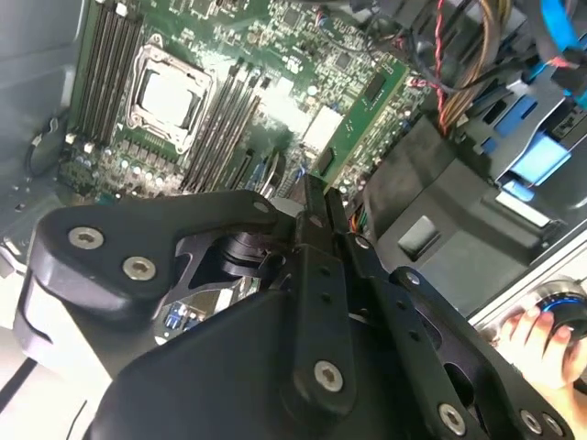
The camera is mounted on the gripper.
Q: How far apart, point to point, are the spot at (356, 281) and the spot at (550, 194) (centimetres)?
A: Looks like 24.3 cm.
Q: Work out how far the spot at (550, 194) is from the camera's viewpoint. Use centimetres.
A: It's 27.4 cm away.
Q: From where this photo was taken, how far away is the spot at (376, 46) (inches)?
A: It's about 12.6 in away.
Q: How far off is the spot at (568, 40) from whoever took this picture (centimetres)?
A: I'd say 17.6 cm.
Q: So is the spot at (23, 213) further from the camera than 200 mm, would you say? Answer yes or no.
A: yes
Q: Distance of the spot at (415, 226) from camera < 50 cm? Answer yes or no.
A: yes
